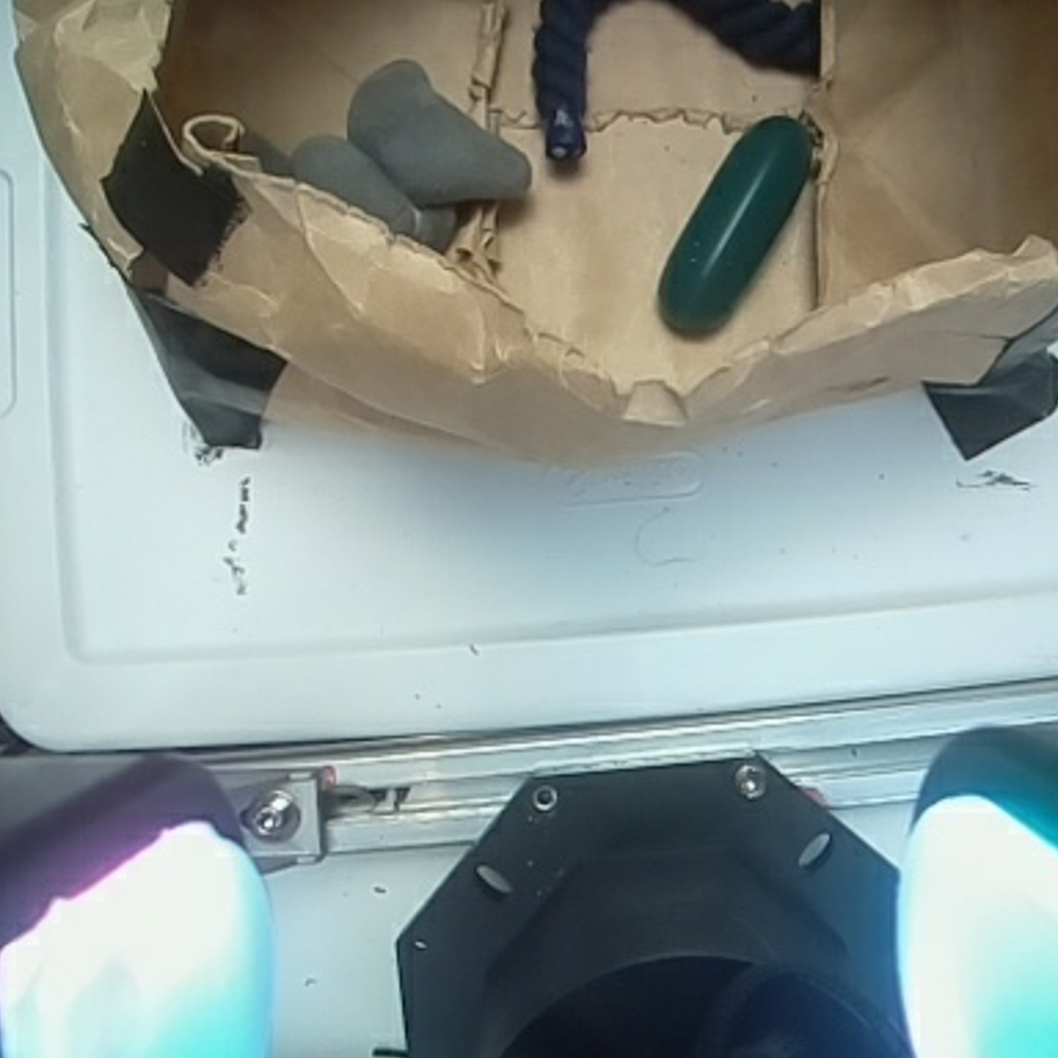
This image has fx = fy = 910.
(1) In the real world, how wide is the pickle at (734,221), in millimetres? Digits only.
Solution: 27
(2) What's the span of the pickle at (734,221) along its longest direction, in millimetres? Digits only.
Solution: 75
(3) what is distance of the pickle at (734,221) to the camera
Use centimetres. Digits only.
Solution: 27.0
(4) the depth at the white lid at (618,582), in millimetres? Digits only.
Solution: 281
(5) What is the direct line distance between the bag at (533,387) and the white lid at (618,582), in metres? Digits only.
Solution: 0.133
